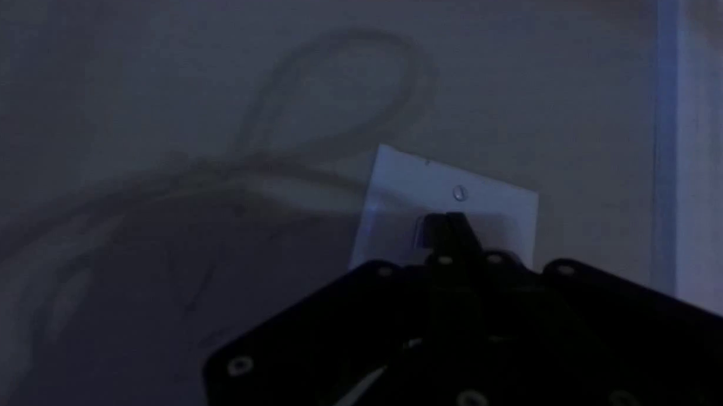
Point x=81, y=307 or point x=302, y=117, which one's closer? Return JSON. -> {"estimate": "point x=81, y=307"}
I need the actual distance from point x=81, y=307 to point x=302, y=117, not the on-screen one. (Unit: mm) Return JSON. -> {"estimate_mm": 109}
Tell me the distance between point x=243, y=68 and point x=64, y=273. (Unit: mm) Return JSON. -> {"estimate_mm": 104}
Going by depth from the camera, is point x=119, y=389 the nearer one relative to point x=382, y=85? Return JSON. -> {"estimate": true}
